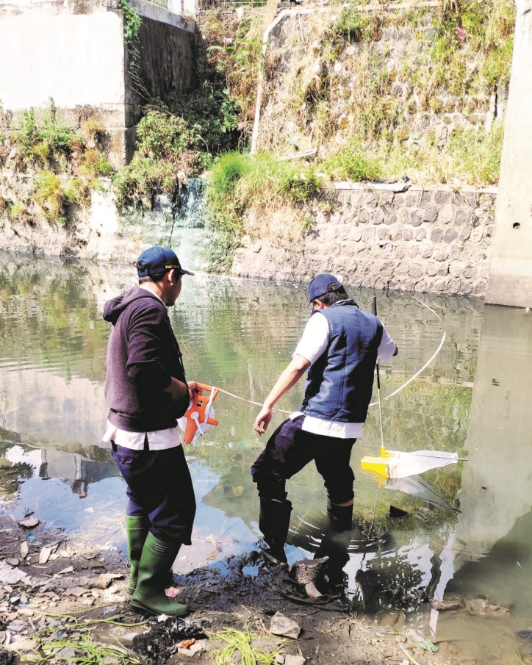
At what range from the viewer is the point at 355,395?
3.59 meters

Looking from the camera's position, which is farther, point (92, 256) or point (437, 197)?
point (92, 256)

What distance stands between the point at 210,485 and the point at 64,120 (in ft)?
44.6

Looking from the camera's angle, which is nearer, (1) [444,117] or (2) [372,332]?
(2) [372,332]

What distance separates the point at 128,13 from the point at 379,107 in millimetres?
6422

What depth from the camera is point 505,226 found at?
10.4 m

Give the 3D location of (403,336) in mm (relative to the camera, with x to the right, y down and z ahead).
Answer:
(1918, 62, 8836)

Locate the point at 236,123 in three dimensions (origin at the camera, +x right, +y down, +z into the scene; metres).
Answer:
(-0.73, -5.25, 15.88)

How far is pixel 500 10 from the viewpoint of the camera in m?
12.4

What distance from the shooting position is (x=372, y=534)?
4.12m

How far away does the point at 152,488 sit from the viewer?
3129 millimetres

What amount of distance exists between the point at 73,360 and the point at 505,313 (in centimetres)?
680

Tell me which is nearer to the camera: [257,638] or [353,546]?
[257,638]

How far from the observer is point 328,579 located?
142 inches

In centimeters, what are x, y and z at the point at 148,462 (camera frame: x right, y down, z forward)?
(-58, 64, 309)

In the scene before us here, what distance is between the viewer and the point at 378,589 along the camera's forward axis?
11.7 feet

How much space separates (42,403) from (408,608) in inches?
169

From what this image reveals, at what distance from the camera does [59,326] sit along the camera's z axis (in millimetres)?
9305

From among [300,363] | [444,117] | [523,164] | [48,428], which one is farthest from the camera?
[444,117]

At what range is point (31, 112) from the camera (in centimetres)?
1596

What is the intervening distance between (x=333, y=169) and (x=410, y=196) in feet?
6.28

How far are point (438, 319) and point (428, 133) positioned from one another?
16.4 feet

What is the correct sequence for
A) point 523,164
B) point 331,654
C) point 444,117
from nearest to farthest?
1. point 331,654
2. point 523,164
3. point 444,117
